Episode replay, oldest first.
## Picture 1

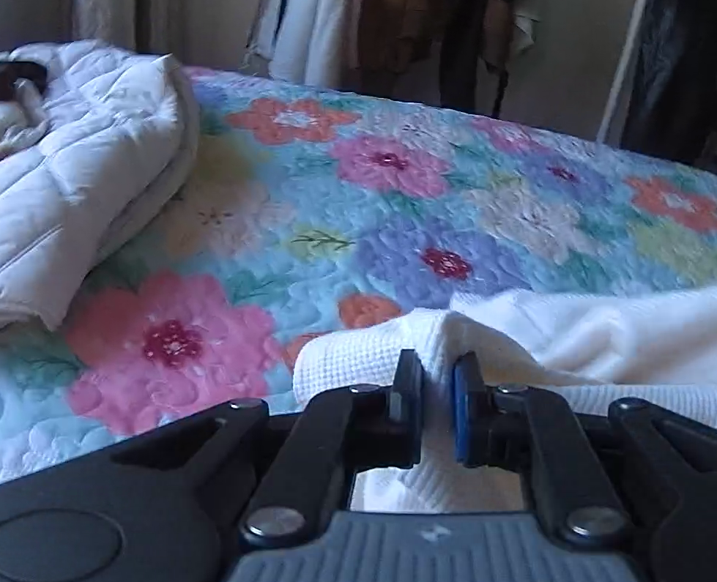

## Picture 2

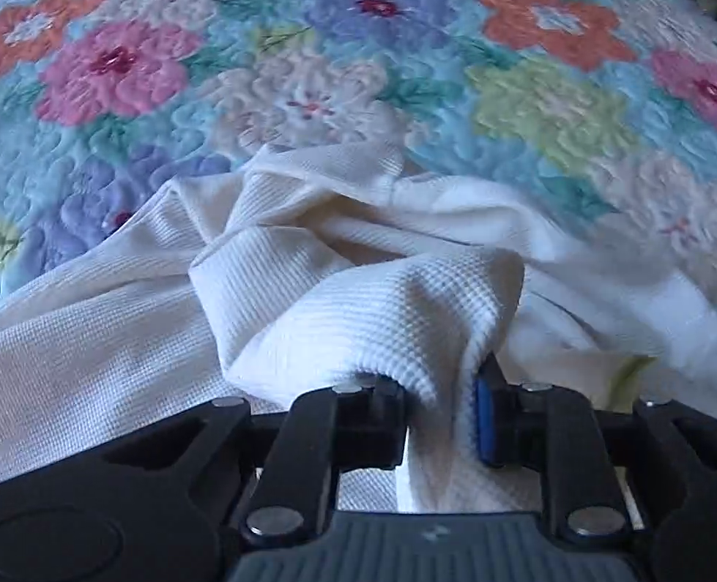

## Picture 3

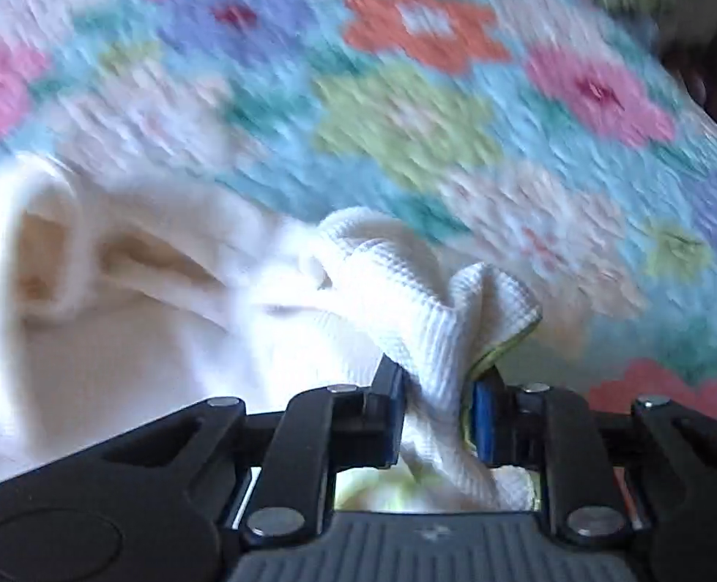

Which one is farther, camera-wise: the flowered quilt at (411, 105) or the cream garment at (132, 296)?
the flowered quilt
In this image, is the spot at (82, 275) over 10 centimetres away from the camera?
yep
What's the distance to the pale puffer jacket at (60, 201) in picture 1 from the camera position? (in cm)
36.3 centimetres
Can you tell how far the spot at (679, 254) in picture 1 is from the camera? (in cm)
57.7 centimetres
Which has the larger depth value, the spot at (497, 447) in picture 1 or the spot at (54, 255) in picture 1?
the spot at (54, 255) in picture 1
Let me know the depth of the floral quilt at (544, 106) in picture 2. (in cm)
40.9 centimetres
